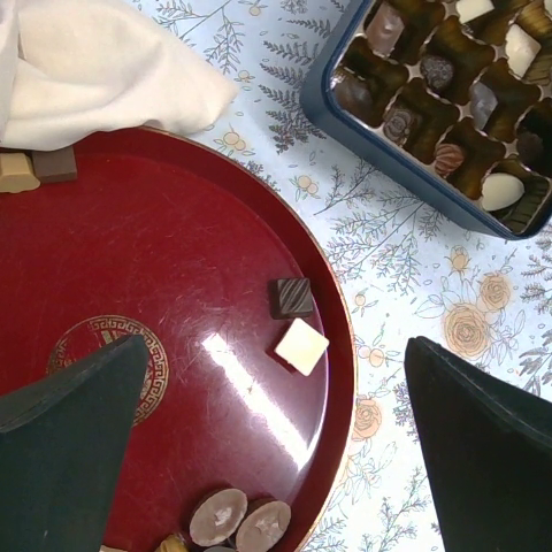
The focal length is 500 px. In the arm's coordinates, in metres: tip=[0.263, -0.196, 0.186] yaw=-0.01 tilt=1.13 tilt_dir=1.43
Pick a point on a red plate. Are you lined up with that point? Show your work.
Red plate: at (139, 250)
Where the gripper would land if it went straight down: (207, 372)
Error right in the picture ≈ -0.046 m
Error up in the picture ≈ 0.076 m
Picture right, in the arm's axes = (cos(yaw), sin(yaw)) = (cos(-0.01), sin(-0.01)) = (1.000, -0.010)
Picture up, in the arm's axes = (-sin(yaw), cos(yaw)) = (0.010, 1.000)
Move = error right * picture right + error up * picture up = -0.046 * (1.000, -0.010) + 0.076 * (0.010, 1.000) = (-0.045, 0.076) m
Goal = tip + move = (0.263, -0.196) + (-0.045, 0.076) = (0.218, -0.120) m
Distance to move = sqrt((-0.045)^2 + 0.076^2) = 0.088 m
Lined up (within 0.02 m)? 0.088 >= 0.02, so no
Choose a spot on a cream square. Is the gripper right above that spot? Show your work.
Cream square: at (303, 345)
Where the gripper would land if it went straight down: (207, 372)
Error right in the picture ≈ 0.058 m
Error up in the picture ≈ 0.018 m
Picture right, in the arm's axes = (cos(yaw), sin(yaw)) = (cos(-0.01), sin(-0.01)) = (1.000, -0.010)
Picture up, in the arm's axes = (-sin(yaw), cos(yaw)) = (0.010, 1.000)
Move = error right * picture right + error up * picture up = 0.058 * (1.000, -0.010) + 0.018 * (0.010, 1.000) = (0.058, 0.017) m
Goal = tip + move = (0.263, -0.196) + (0.058, 0.017) = (0.321, -0.179) m
Distance to move = sqrt(0.058^2 + 0.017^2) = 0.060 m
Lined up (within 0.02 m)? 0.060 >= 0.02, so no
